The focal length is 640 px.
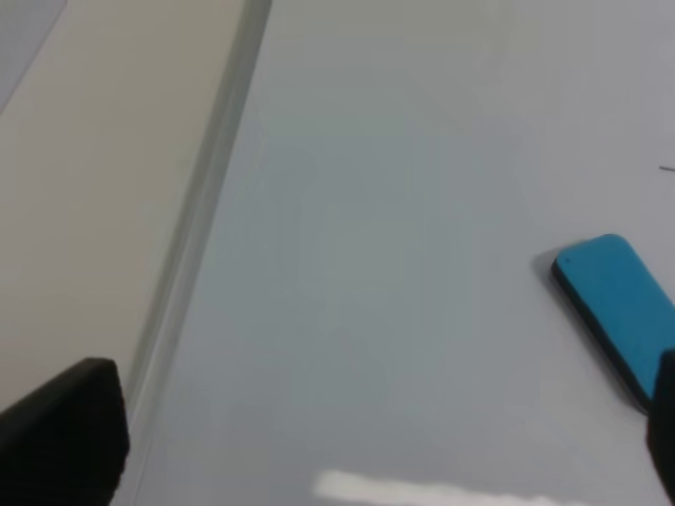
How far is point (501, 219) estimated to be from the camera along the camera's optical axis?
0.405 m

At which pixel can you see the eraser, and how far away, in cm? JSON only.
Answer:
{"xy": [622, 310], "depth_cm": 35.3}

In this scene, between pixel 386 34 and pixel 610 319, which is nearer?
pixel 610 319

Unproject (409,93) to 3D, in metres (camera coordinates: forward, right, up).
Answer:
(0.462, 0.048, 0.118)

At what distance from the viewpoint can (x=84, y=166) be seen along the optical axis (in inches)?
16.65

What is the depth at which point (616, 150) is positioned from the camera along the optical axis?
437 millimetres

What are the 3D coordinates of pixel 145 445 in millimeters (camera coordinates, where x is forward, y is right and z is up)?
(311, -96, -91)

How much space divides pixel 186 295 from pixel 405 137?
7.27 inches

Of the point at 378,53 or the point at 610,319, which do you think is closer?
the point at 610,319

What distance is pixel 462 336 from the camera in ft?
1.169

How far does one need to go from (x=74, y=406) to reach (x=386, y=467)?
0.749 ft

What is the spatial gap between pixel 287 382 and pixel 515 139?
0.233 meters

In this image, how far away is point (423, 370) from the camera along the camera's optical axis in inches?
13.47

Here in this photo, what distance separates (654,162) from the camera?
17.01 inches

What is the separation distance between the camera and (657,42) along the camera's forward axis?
49.4cm

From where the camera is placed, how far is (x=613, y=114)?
0.453m

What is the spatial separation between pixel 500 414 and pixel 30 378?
0.241 m
